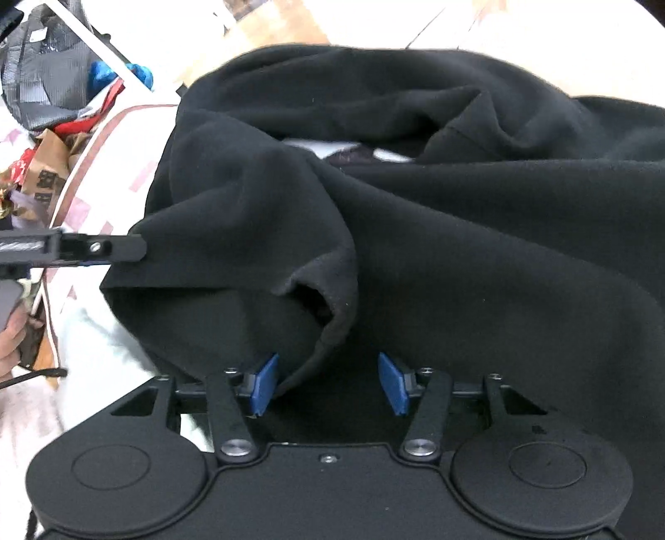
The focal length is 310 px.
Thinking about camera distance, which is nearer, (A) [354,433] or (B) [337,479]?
(B) [337,479]

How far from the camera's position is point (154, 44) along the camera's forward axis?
0.676m

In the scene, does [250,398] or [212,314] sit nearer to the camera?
[250,398]

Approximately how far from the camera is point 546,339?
0.382 ft

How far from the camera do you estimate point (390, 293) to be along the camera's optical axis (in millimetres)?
147

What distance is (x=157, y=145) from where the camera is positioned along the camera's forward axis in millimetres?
474

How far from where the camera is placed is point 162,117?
1.772 feet

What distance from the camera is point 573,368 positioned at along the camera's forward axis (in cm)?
10.9

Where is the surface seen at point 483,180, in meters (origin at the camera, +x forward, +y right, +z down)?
(0.138, 0.081, -0.056)

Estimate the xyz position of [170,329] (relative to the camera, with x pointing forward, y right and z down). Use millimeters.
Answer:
(166, -88, 23)

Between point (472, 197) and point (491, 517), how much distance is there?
0.142 m

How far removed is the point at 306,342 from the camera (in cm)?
14.6

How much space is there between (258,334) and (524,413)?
120 mm

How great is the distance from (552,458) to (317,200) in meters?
0.138

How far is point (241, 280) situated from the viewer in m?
0.160

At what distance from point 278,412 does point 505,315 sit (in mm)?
118

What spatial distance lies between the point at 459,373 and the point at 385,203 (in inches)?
3.35

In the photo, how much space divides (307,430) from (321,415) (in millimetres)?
10

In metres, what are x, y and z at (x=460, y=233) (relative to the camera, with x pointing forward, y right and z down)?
(0.134, 0.063, -0.026)

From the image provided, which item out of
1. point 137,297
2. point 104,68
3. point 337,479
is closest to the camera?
point 337,479

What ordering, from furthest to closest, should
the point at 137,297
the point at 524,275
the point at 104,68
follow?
the point at 104,68 > the point at 137,297 > the point at 524,275

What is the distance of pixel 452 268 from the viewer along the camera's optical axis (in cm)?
13.2

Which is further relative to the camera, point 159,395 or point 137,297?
point 137,297
